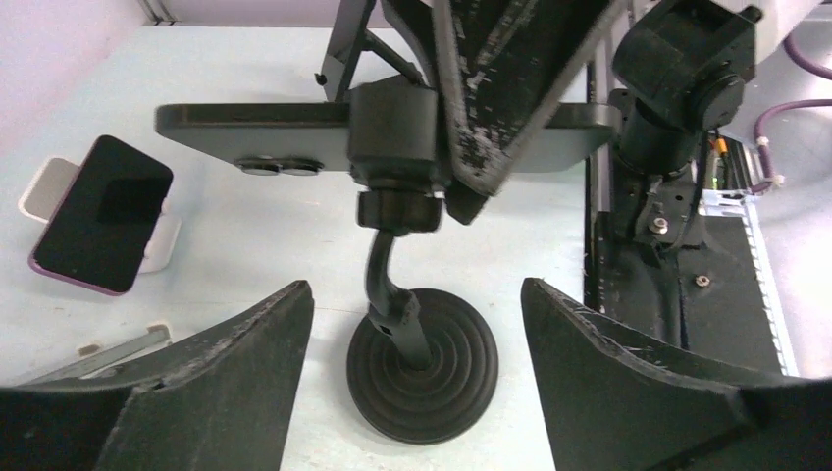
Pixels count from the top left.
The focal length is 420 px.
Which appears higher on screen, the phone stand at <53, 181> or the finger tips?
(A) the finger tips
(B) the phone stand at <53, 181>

(B)

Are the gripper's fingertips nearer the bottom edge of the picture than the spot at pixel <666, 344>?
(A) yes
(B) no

(B)

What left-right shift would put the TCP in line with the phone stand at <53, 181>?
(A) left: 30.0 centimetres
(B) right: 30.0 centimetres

(A)

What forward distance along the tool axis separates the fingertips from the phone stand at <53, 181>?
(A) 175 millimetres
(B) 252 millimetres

(A)

